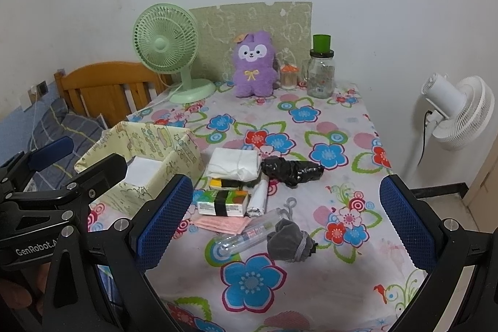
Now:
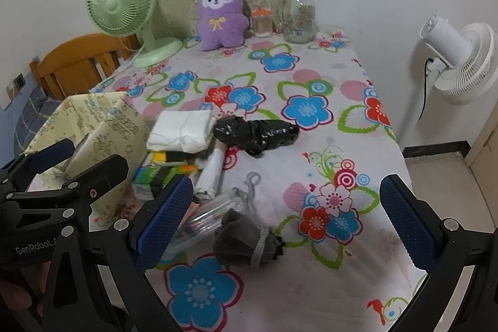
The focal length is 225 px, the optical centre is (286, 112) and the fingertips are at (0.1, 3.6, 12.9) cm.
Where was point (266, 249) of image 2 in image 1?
[306, 246]
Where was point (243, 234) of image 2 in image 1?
[292, 235]
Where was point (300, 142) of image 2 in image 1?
[324, 179]
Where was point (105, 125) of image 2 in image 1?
[175, 153]
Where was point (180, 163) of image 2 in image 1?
[233, 189]
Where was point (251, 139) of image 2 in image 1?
[290, 175]
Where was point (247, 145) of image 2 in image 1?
[286, 179]
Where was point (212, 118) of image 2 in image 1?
[259, 157]
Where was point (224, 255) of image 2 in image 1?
[278, 250]
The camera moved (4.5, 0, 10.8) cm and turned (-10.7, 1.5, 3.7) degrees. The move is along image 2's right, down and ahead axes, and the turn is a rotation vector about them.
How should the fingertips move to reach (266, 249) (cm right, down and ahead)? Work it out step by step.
Same point in image 1: (306, 246)
Lens distortion: significant, but it mostly cancels in the depth
Without the rotation = (306, 246) rotated by (10.7, -1.5, -3.7) degrees = (305, 193)
Disparity in y = 193 - 249 = -56 px
Pixels from centre = 193 - 112 = 81 px
Depth = (focal length * move down - pixels from centre * move ahead) / disparity = (225 * 0 - 81 * 10.8) / (-56) = (0 - 874.8) / (-56) = -874.8 / (-56) = 15.6 cm
Right of the camera ~ -1.6 cm
Down from the camera ~ 11.1 cm
Offset = (right, down, depth) - fingertips = (-1.6, 11.1, 15.6) - (0.1, 3.6, 12.9) = (-1.7, 7.5, 2.7) cm
Between the fingers? no
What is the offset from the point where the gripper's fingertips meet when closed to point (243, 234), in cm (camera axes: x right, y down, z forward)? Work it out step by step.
Same point in image 1: (292, 235)
Lens distortion: too large to triangulate
Depth ~ 16.4 cm
Right of the camera ~ -3.5 cm
Down from the camera ~ 10.2 cm
Offset = (right, down, depth) - fingertips = (-3.5, 10.2, 16.4) - (0.1, 3.6, 12.9) = (-3.6, 6.6, 3.5) cm
Between the fingers? no
